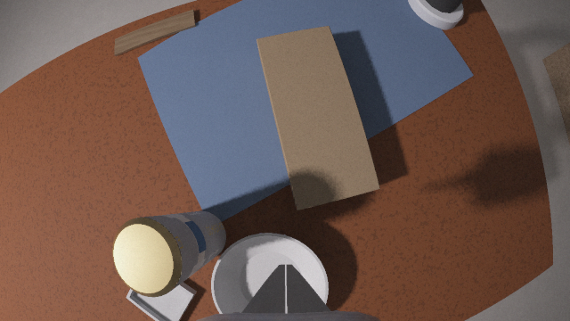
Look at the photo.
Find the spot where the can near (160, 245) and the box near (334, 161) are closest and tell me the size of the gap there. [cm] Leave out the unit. 7.8
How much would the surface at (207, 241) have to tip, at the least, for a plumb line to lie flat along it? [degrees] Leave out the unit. 0
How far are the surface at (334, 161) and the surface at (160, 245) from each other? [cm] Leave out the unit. 16.6
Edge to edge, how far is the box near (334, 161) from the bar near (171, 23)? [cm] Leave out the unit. 10.1
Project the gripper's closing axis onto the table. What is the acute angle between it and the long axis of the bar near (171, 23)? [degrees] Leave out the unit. 13
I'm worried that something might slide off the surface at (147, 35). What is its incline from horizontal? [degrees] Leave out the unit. 1
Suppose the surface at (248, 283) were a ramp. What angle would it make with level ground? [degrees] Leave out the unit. 0
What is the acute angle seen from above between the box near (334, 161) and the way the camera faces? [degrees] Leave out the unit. 10
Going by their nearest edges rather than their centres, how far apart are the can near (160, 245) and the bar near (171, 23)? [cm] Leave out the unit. 23.2
